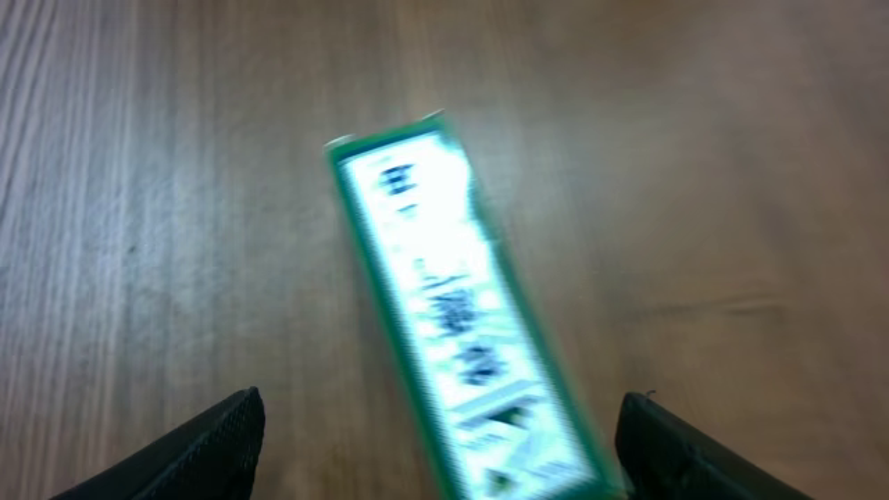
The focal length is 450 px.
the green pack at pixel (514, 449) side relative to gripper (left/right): Right
